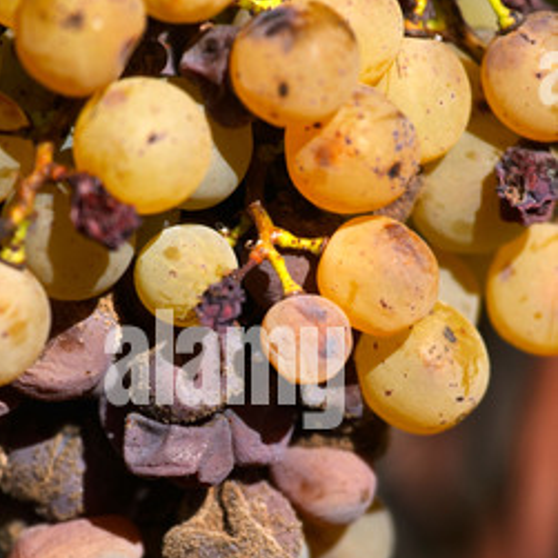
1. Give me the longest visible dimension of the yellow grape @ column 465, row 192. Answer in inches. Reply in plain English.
The maximum extent of the yellow grape @ column 465, row 192 is roughly 0.6 inches.
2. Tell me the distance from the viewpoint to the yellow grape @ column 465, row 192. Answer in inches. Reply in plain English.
The z-distance from the camera to the yellow grape @ column 465, row 192 is 6.6 inches.
